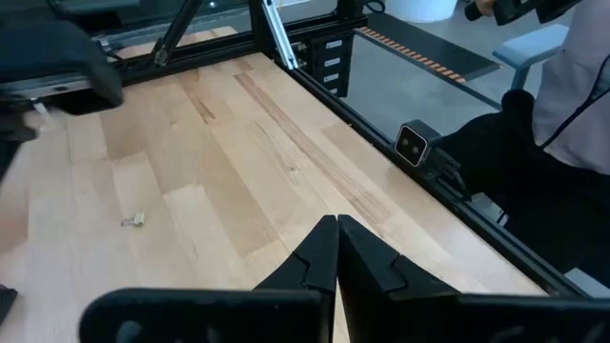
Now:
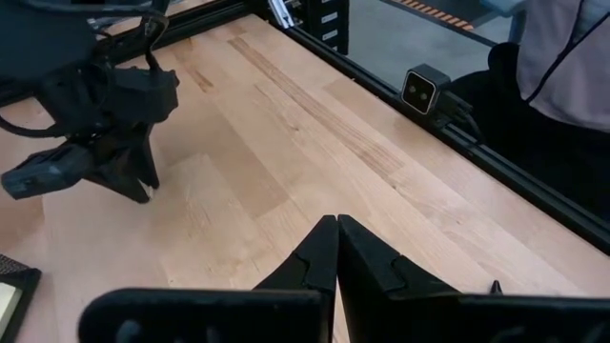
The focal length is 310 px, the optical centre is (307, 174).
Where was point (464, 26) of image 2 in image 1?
[457, 78]
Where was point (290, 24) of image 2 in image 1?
[294, 65]
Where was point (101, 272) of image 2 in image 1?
[79, 298]
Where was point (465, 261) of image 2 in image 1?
hidden
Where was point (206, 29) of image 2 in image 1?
[214, 62]
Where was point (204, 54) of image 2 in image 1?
[209, 86]
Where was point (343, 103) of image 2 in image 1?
[339, 147]
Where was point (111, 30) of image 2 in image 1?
[122, 54]
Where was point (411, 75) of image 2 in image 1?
[405, 129]
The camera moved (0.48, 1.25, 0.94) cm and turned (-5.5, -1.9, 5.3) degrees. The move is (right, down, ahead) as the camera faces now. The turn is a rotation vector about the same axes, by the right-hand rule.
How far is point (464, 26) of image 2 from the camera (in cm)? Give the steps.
Same point in image 1: (457, 78)
Lens distortion: small
Without the rotation = (457, 78) rotated by (5.5, 1.9, -5.3) degrees = (464, 27)
Parallax in y = 27 − 26 = 1 px, too small to triangulate
Estimated depth ≈ 209.7 cm
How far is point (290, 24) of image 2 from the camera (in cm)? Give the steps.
Same point in image 1: (294, 65)
Lens distortion: small
Without the rotation = (294, 65) rotated by (5.5, 1.9, -5.3) degrees = (292, 32)
Parallax in y = 32 − 24 = 8 px, too small to triangulate
Estimated depth ≈ 56.7 cm
